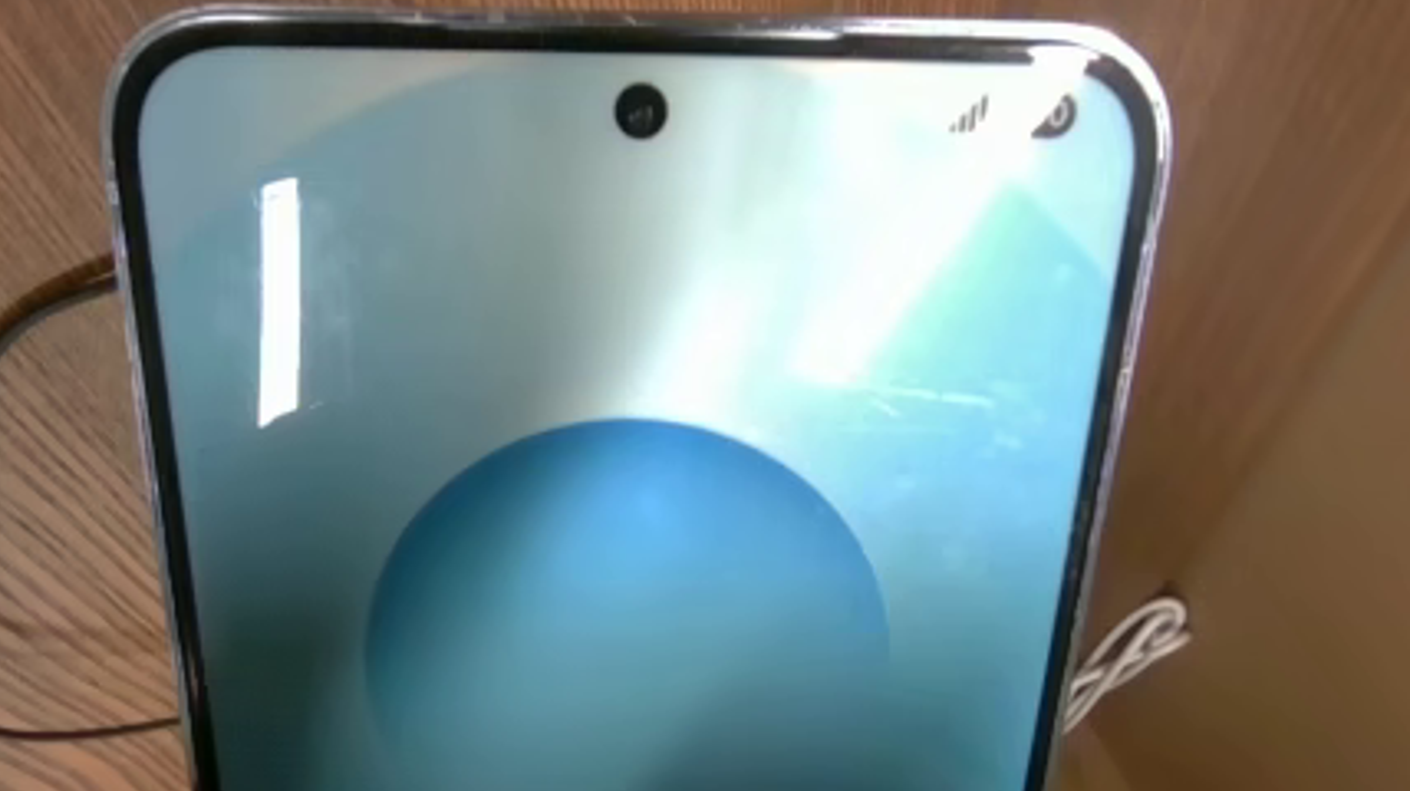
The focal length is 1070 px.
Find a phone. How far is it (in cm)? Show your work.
Position in the image: (637, 304)
Edge pixels: (166, 571), (1085, 571)
Size in pixels = 1085 − 166 = 919 px
Actual size ≈ 6.9 cm
Distance = focal length × actual size / size in pixels = 1070 × 6.9 / 919 = 8.0 cm
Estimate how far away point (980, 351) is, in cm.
7.5
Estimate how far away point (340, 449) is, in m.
0.076
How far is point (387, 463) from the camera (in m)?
0.076
